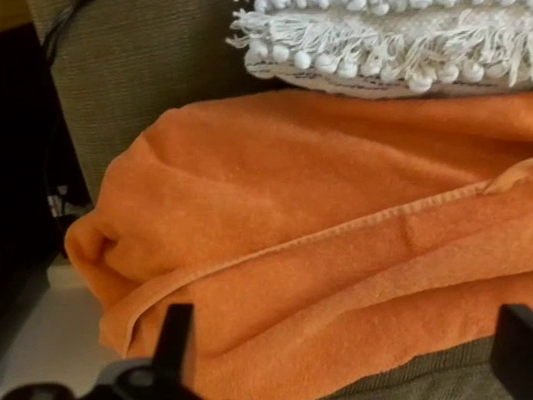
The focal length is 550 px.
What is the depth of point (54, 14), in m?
0.514
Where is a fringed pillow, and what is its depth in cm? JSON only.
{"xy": [473, 43], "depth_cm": 39.9}
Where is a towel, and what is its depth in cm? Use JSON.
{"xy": [306, 177], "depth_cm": 46.0}
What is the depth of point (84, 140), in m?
0.570
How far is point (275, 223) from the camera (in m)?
0.455
